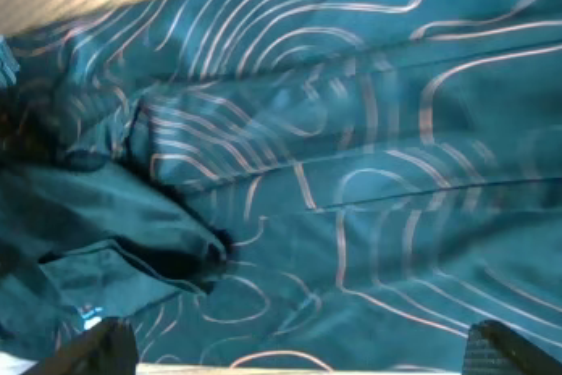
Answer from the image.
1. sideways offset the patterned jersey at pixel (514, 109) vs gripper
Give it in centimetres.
8.8 cm to the right
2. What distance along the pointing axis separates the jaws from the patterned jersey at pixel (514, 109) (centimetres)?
13.3 cm
